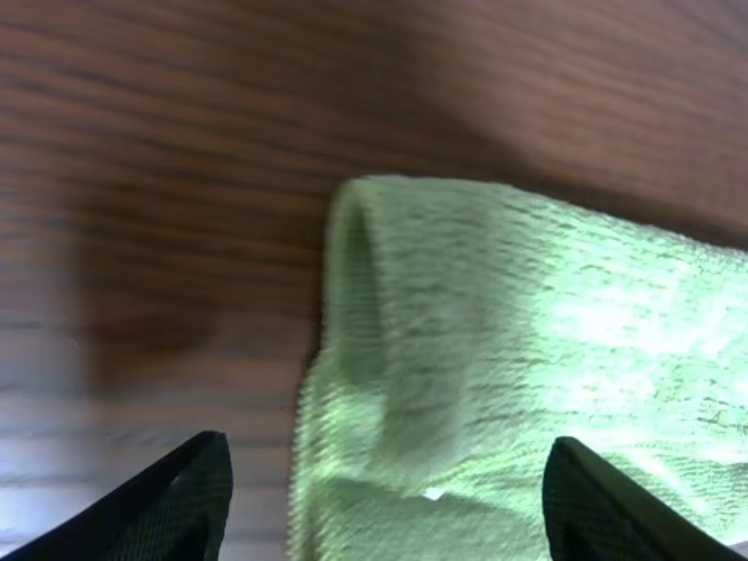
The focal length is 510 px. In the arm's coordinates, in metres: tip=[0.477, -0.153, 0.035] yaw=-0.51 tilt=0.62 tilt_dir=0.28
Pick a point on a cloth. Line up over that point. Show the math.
Cloth: at (538, 321)
Where the gripper would land: (311, 407)
Offset right in the picture ≈ 0.059 m
Offset up in the picture ≈ 0.021 m
Picture right, in the arm's axes = (cos(yaw), sin(yaw)) = (cos(-0.51), sin(-0.51)) = (0.873, -0.488)
Picture up, in the arm's axes = (-sin(yaw), cos(yaw)) = (0.488, 0.873)
Move = offset right · picture right + offset up · picture up = 0.059 · (0.873, -0.488) + 0.021 · (0.488, 0.873) = (0.062, -0.010) m
Target = tip + move = (0.477, -0.153) + (0.062, -0.010) = (0.539, -0.163) m
Length of the move = √(0.062² + (-0.010)²) = 0.063 m
Lined up before the move (within 0.02 m)? 0.063 ≥ 0.02, so no
